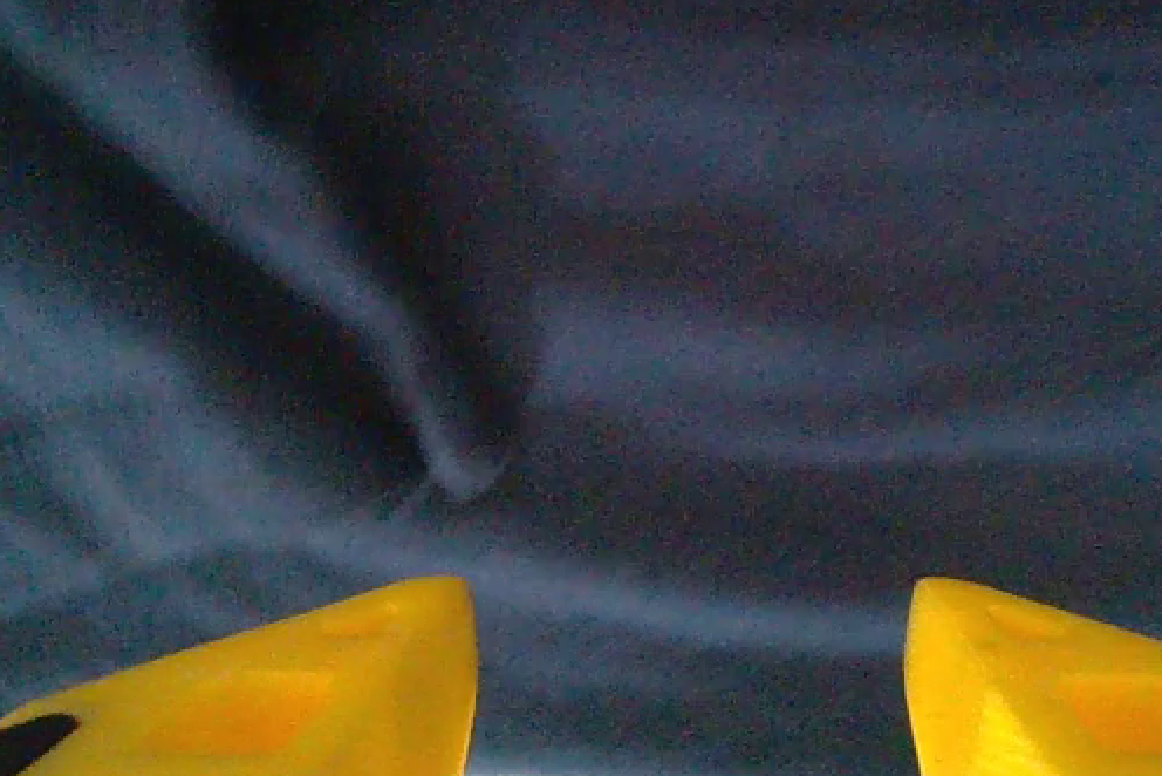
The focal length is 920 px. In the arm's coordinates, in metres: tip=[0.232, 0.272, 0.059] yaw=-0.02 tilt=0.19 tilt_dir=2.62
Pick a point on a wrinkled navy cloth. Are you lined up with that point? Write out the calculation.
Wrinkled navy cloth: pixel (694, 193)
Where the gripper would land: (746, 411)
Error right in the picture: about -0.008 m
Error up in the picture: about 0.033 m
Picture right, in the arm's axes = (cos(yaw), sin(yaw)) = (cos(-0.02), sin(-0.02)) = (1.000, -0.020)
Picture up, in the arm's axes = (-sin(yaw), cos(yaw)) = (0.020, 1.000)
Move = error right * picture right + error up * picture up = -0.008 * (1.000, -0.020) + 0.033 * (0.020, 1.000) = (-0.007, 0.033) m
Target = tip + move = (0.232, 0.272) + (-0.007, 0.033) = (0.225, 0.305) m
Distance to move = sqrt((-0.007)^2 + 0.033^2) = 0.034 m
Lined up (within 0.02 m)? 0.034 >= 0.02, so no
